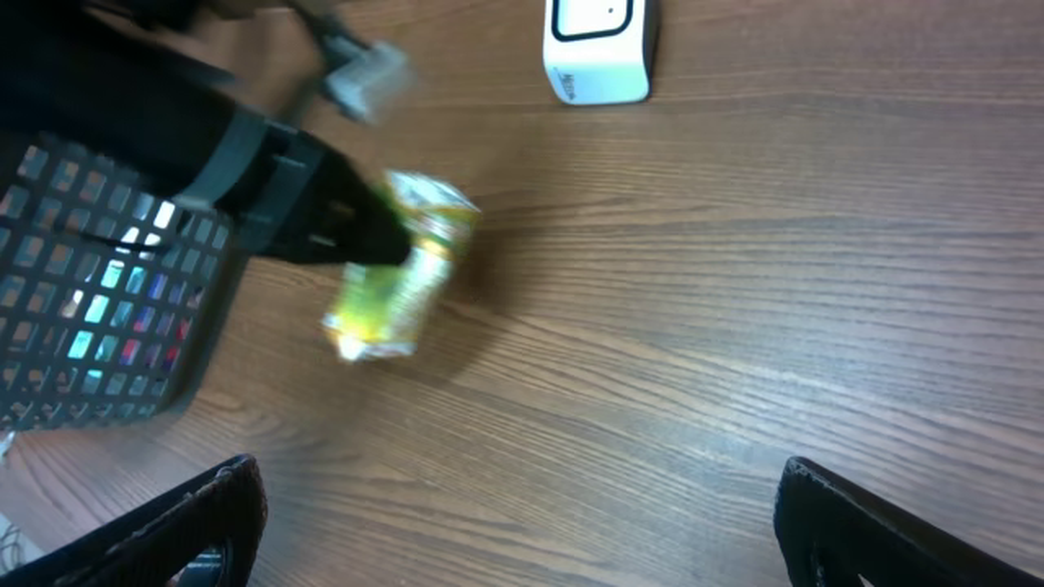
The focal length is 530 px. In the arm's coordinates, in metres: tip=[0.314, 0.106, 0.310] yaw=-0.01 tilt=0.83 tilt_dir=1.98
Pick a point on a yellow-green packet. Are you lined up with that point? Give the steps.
Yellow-green packet: at (389, 294)
Going straight down, the gripper lands at: (702, 465)
Gap right in the picture ≈ -0.175 m
Gap up in the picture ≈ 0.109 m
Picture right, in the arm's axes = (cos(yaw), sin(yaw)) = (cos(-0.01), sin(-0.01)) = (1.000, -0.010)
Picture up, in the arm's axes = (-sin(yaw), cos(yaw)) = (0.010, 1.000)
Move = gap right * picture right + gap up * picture up = -0.175 * (1.000, -0.010) + 0.109 * (0.010, 1.000) = (-0.174, 0.111) m
Goal = tip + move = (0.314, 0.106) + (-0.174, 0.111) = (0.140, 0.217) m
Length of the move = sqrt((-0.174)^2 + 0.111^2) = 0.206 m
Lined up (within 0.02 m)? 0.206 >= 0.02, so no
